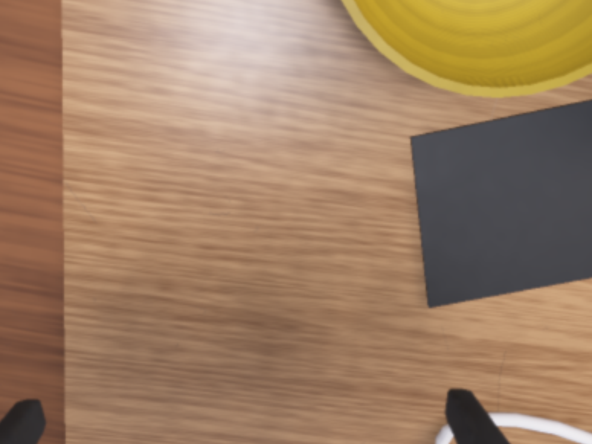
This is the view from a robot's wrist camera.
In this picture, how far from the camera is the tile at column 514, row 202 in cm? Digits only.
22.0
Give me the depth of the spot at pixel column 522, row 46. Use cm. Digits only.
18.5
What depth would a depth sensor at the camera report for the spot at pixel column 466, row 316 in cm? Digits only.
24.1
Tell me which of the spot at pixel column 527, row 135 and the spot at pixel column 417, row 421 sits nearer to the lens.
spot at pixel column 527, row 135
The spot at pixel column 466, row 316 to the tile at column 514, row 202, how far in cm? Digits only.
5.7
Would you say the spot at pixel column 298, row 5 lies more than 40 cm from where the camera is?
no
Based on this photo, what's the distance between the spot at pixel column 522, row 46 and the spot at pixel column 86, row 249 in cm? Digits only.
18.5
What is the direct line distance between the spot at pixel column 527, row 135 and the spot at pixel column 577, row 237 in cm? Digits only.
5.3
